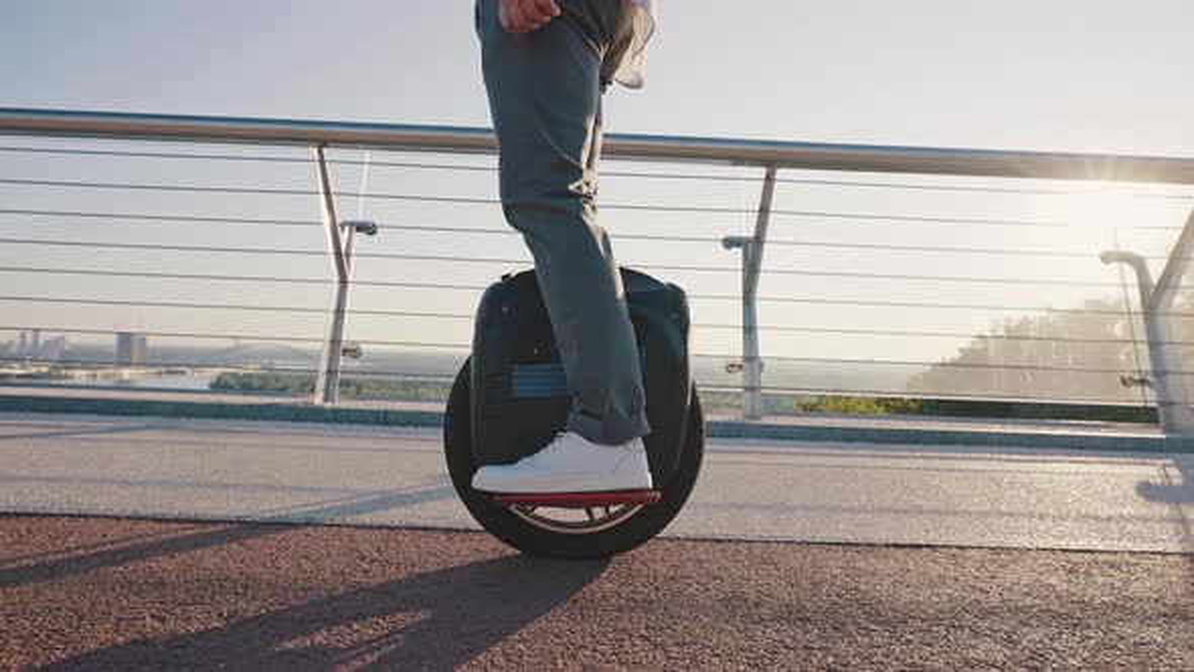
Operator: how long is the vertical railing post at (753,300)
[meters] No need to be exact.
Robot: Approx. 1.0 metres
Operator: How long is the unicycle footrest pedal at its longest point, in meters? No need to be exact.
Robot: Approx. 0.3 metres
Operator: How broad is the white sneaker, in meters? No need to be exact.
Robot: Approx. 0.1 metres
